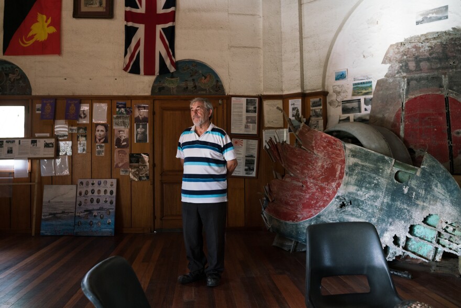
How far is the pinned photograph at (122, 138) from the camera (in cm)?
523.8
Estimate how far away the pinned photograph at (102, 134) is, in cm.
522.7
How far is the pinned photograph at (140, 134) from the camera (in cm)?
525.4
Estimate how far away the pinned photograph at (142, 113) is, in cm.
526.6
